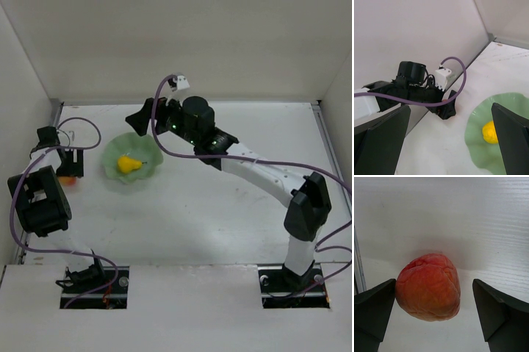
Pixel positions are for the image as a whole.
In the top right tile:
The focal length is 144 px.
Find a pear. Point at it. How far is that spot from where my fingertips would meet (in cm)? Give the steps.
Where the fingertips would meet: pixel (450, 107), depth ≈ 14.9 cm
Pear: pixel (490, 132), depth ≈ 39.4 cm
Ahead = object depth − fingertip depth = 39.4 − 14.9 = 24.5 cm
Right of the fingertips ≈ 10.1 cm
Down from the fingertips ≈ 10.1 cm
Total distance = √(ahead² + right² + down²) = √(24.5² + 10.1² + 10.1²) = 28.4 cm
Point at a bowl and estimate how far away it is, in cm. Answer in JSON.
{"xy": [513, 107], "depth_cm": 42.6}
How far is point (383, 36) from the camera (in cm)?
48.5
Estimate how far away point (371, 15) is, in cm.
44.3
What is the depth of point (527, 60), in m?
0.518
